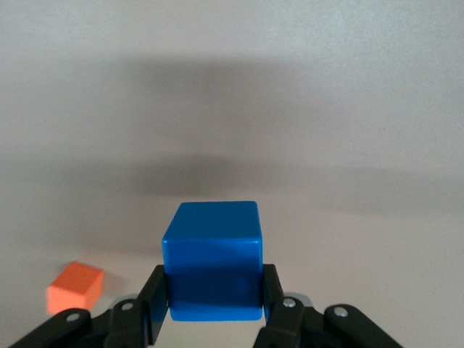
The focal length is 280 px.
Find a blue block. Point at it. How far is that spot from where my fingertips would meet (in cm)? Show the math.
Where the fingertips would meet: at (215, 277), depth ≈ 16.4 cm
Blue block: at (213, 238), depth ≈ 13.8 cm
Forward = object depth - fingertip depth = 13.8 - 16.4 = -2.6 cm
Right of the fingertips ≈ 0.1 cm
Down from the fingertips ≈ -2.9 cm
Straight-line distance = √(forward² + right² + down²) = √((-2.6)² + 0.1² + (-2.9)²) = 3.9 cm
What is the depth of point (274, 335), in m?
0.089
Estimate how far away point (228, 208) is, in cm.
17.2
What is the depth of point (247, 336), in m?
0.423
